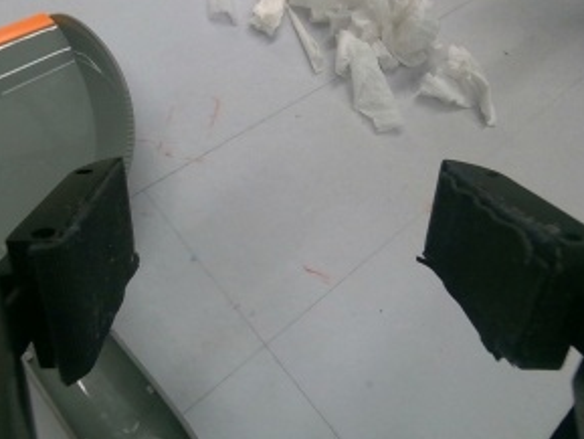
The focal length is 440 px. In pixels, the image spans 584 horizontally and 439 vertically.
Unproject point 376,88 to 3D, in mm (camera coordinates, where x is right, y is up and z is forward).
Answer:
(48, 75, 257)

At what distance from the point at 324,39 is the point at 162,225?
0.523 ft

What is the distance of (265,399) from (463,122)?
0.196m

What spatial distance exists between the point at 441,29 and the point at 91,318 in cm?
30.1

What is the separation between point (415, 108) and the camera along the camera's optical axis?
266mm

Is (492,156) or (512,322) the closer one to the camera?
(512,322)

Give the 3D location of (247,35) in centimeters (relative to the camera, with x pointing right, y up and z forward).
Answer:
(-2.7, 11.0, 26.3)

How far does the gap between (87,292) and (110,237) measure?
0.63 inches

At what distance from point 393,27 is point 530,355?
0.717ft

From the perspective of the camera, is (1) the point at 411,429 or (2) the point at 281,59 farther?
(2) the point at 281,59

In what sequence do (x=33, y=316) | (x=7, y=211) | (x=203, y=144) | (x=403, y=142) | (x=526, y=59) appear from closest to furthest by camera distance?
(x=33, y=316) < (x=7, y=211) < (x=203, y=144) < (x=403, y=142) < (x=526, y=59)

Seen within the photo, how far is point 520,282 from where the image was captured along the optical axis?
0.276 feet

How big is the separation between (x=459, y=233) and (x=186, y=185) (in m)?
0.140

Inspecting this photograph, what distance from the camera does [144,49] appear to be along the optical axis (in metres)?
0.239

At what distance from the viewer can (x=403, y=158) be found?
247 millimetres

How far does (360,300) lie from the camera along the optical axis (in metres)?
0.203

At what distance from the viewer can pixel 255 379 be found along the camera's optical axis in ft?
0.580

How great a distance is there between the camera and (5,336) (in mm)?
59

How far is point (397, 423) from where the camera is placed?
0.182 meters

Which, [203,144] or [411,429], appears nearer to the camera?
[411,429]

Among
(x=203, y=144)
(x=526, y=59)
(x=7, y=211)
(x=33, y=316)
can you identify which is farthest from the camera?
(x=526, y=59)

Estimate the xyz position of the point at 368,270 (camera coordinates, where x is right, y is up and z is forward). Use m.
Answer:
(0.036, -0.024, 0.211)

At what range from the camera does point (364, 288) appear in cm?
20.6
